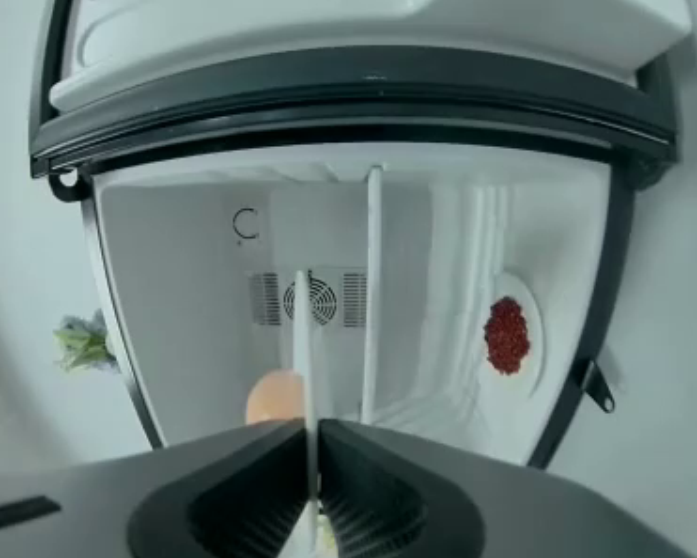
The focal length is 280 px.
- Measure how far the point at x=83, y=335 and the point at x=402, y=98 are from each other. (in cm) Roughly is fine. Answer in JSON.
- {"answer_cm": 61}
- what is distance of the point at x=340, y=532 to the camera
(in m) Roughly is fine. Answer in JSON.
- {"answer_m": 0.08}
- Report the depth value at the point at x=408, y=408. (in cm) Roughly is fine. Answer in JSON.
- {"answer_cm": 44}
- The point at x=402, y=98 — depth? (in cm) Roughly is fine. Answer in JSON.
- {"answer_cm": 13}
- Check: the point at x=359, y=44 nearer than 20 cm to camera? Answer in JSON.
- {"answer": true}
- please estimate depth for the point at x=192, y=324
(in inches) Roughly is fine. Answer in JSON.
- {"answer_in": 13}
